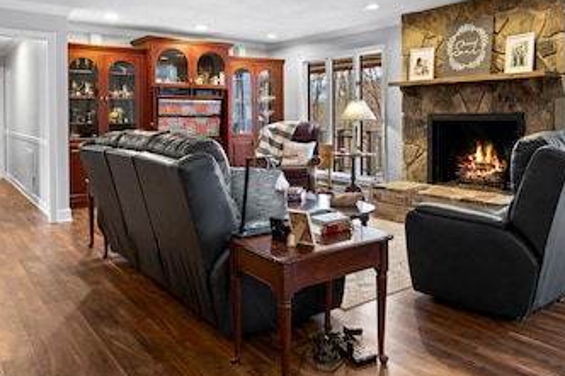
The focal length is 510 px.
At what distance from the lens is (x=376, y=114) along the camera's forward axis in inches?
275

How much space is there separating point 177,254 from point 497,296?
1.84 meters

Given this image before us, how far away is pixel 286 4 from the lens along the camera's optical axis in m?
5.54

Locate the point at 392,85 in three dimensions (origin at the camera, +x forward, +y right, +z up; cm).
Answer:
(602, 135, 125)

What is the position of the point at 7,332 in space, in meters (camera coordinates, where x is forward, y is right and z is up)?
(3.04, -1.48, -0.76)

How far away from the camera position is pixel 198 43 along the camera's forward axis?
7213mm

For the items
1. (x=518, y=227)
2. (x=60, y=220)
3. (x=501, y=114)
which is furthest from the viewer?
(x=60, y=220)

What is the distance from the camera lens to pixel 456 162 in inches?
236

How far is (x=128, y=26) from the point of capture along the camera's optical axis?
23.4 feet

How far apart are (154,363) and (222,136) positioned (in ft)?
17.8

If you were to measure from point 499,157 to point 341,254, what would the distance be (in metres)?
3.87

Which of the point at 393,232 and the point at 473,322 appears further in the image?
the point at 393,232

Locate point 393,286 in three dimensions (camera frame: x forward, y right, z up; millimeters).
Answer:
(3542, 771, -658)

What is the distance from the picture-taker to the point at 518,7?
4719mm

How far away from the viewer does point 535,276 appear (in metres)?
2.76

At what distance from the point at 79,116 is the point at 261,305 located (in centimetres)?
505

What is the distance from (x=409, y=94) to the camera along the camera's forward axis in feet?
19.9

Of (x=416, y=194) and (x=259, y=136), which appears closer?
(x=416, y=194)

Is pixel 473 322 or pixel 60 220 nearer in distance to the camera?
pixel 473 322

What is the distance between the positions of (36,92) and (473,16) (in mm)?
5250

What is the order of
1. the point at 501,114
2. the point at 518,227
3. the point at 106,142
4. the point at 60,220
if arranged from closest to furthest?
the point at 518,227 < the point at 106,142 < the point at 501,114 < the point at 60,220

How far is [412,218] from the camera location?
3251 mm

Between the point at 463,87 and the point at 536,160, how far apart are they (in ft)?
9.90
